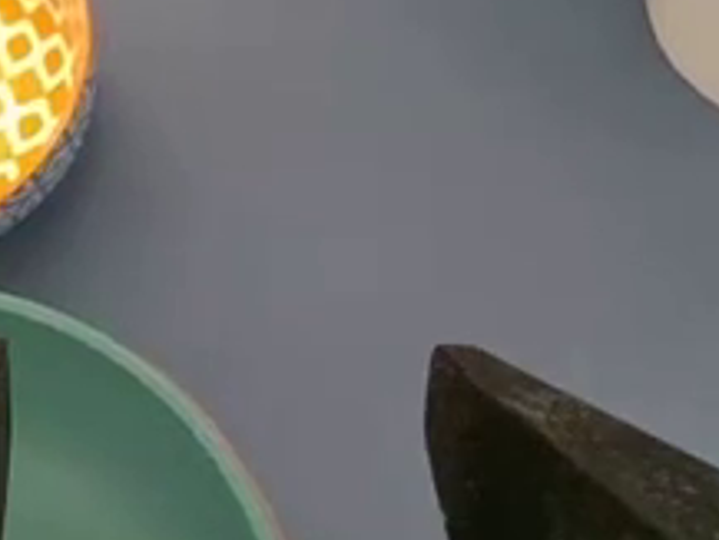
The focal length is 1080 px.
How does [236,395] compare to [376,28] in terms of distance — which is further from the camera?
[376,28]

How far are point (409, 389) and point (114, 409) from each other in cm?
13.0

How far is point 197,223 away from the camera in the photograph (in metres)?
0.338

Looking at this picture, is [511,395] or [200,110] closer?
[511,395]

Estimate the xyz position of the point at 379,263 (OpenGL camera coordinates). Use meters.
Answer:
(0.005, 0.002, -0.340)

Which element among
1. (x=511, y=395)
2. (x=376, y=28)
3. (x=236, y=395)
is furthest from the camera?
(x=376, y=28)

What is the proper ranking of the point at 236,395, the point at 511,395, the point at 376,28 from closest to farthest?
the point at 511,395 < the point at 236,395 < the point at 376,28

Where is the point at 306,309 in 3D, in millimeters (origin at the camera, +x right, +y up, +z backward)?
(-18, -12, -333)

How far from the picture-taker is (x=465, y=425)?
0.325 feet

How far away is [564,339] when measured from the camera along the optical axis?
338mm

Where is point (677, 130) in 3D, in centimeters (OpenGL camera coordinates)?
(9.7, 4.4, -36.1)

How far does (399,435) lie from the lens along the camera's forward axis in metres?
0.325

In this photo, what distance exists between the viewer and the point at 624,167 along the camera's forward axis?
1.167ft

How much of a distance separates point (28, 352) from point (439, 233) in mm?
162

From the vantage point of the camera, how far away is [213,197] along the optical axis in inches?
13.43

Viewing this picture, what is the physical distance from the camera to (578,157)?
0.355 meters

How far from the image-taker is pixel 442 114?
356 millimetres

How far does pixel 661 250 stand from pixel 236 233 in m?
0.128

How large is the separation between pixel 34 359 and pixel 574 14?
23.1 cm

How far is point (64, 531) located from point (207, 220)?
0.409ft

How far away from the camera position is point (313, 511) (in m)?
0.317

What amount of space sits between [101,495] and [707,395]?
0.185 meters
